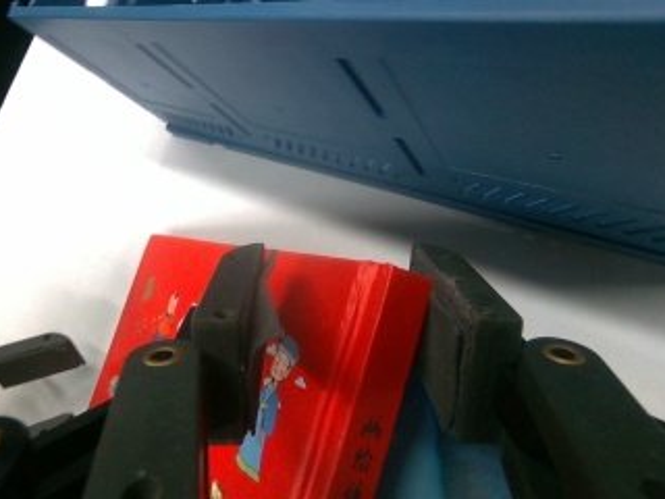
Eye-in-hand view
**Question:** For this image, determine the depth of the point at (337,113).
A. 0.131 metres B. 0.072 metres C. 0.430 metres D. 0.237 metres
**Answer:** A

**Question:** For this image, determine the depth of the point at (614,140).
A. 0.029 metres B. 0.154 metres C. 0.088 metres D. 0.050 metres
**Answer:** C

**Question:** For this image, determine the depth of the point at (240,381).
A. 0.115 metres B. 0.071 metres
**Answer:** B

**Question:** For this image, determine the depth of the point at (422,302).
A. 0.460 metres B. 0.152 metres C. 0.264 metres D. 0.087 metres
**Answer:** D

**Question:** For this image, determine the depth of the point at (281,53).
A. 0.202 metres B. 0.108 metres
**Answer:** B

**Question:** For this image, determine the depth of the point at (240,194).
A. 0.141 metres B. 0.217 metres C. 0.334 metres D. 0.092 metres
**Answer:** B

